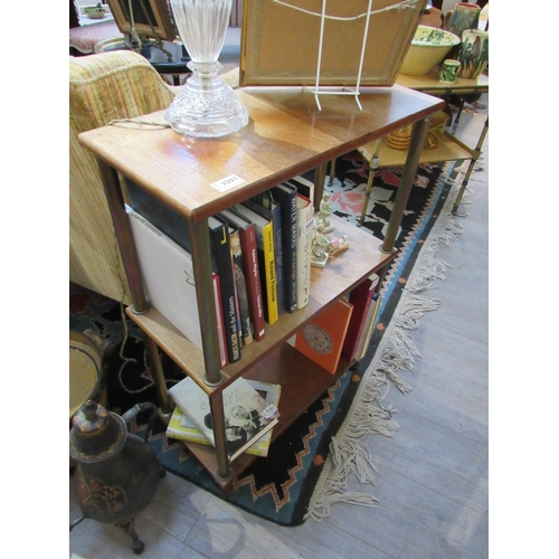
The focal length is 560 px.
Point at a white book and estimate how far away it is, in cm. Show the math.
Position in the image: (172, 281)
Edges: (126, 206), (223, 366)
Apparent span = sqrt((223 - 126)^2 + (366 - 206)^2) = 187 px
Real span ≈ 34.6 cm
Depth = focal length * real span / apparent span = 560 * 34.6 / 187 = 103.6 cm
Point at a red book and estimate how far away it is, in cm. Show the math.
Position in the image: (249, 268)
Edges: (233, 208), (262, 338)
Apparent span = sqrt((262 - 233)^2 + (338 - 208)^2) = 133 px
Real span ≈ 24.3 cm
Depth = focal length * real span / apparent span = 560 * 24.3 / 133 = 102.3 cm
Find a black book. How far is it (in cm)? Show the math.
Position in the image: (182, 239)
Edges: (126, 179), (238, 358)
Apparent span = sqrt((238 - 126)^2 + (358 - 179)^2) = 211 px
Real span ≈ 37.0 cm
Depth = focal length * real span / apparent span = 560 * 37.0 / 211 = 98.2 cm
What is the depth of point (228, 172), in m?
0.88
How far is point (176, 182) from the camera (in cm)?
85.2
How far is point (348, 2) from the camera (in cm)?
96.1
